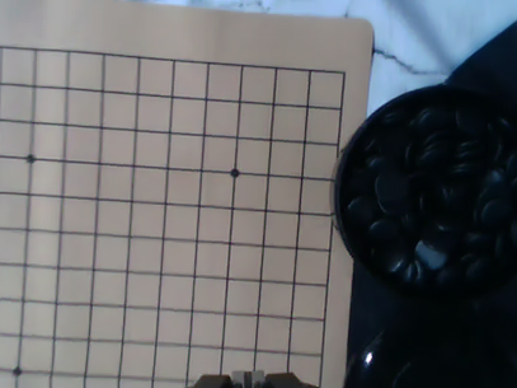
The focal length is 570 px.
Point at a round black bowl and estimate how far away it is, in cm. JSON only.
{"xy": [442, 177], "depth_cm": 34.9}
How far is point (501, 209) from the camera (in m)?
0.347
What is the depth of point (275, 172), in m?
0.384
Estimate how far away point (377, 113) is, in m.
0.337
